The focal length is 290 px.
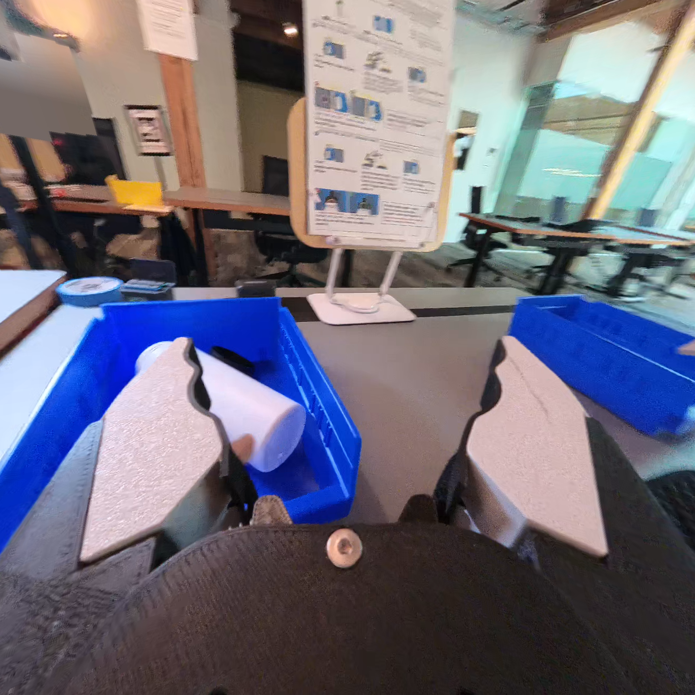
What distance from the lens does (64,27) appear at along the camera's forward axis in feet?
12.749

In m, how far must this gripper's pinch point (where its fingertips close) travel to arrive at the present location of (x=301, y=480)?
0.213

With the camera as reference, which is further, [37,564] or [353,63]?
[353,63]

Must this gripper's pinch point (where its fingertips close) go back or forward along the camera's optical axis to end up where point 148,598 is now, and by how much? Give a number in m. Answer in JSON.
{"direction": "back", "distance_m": 0.100}

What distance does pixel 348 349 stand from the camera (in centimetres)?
52.7

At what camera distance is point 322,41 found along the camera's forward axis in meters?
0.465

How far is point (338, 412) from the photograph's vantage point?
9.70 inches

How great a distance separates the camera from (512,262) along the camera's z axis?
469.2 centimetres

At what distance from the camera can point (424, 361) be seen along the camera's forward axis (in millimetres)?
522

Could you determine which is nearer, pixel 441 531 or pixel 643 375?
pixel 441 531

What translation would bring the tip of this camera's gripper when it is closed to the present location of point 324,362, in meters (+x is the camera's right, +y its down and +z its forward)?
(-0.038, 0.034, 0.340)

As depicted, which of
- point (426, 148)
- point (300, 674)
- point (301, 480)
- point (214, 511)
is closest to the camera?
point (300, 674)

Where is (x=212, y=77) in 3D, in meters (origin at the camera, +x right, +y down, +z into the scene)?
(-2.314, -4.625, 4.991)

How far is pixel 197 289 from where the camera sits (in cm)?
66.6

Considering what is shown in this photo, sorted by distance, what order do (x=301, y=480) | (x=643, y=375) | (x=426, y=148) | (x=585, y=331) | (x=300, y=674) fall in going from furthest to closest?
(x=426, y=148) → (x=585, y=331) → (x=643, y=375) → (x=301, y=480) → (x=300, y=674)

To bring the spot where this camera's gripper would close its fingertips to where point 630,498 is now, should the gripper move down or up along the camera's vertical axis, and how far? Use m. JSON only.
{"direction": "down", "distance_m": 0.041}

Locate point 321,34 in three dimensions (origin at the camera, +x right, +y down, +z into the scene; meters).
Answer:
(-0.041, -0.496, 0.462)

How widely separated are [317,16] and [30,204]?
1616mm

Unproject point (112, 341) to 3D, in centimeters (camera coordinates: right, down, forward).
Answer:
(-27.9, -0.7, 34.6)

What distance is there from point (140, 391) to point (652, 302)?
5237mm

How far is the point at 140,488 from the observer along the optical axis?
6.2 cm

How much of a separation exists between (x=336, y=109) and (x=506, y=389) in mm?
586

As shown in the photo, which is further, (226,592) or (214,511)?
(214,511)

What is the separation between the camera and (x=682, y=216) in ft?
16.077

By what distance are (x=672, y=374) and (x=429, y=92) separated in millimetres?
601

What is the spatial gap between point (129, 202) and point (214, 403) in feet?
5.564

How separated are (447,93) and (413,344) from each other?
484mm
